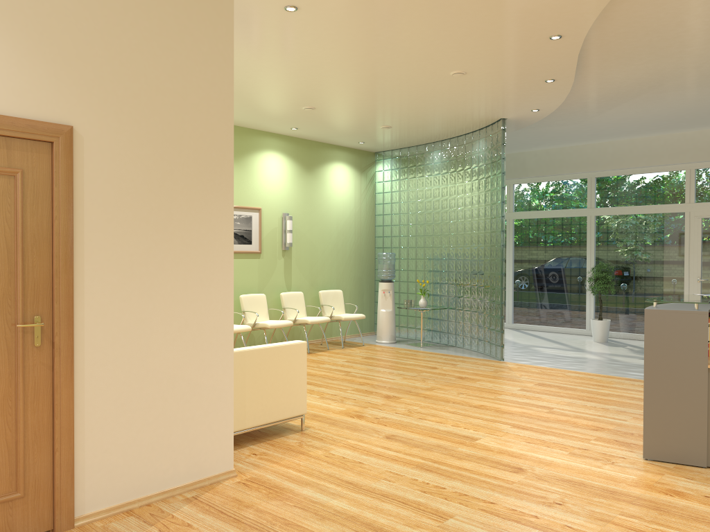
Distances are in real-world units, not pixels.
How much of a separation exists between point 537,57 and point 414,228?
4984mm

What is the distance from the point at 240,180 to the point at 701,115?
676cm

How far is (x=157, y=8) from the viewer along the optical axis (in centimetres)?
358

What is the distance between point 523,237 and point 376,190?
10.5ft

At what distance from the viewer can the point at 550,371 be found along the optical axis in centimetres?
774

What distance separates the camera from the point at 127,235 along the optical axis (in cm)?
346

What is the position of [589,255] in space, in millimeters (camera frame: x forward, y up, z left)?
(11283, 184, -4307)

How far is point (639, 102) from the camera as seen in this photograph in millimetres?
8138

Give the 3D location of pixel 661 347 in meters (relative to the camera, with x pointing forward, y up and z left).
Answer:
(4.32, -0.57, -2.15)

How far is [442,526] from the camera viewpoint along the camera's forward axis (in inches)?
129

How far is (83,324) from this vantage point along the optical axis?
10.8ft

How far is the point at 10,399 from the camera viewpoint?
303 centimetres

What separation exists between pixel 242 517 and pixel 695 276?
363 inches

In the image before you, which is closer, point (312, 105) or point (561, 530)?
point (561, 530)

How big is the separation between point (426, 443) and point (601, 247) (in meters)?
7.71

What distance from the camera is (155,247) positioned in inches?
141

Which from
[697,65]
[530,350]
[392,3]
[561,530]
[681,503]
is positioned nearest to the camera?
[561,530]

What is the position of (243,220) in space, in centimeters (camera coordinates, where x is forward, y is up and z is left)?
(910, 67, 166)

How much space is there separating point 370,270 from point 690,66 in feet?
20.1

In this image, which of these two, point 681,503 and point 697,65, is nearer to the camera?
point 681,503

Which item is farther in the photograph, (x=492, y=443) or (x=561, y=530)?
(x=492, y=443)

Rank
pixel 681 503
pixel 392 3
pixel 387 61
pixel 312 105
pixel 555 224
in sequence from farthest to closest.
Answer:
1. pixel 555 224
2. pixel 312 105
3. pixel 387 61
4. pixel 392 3
5. pixel 681 503

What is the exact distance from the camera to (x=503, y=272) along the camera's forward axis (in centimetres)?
851
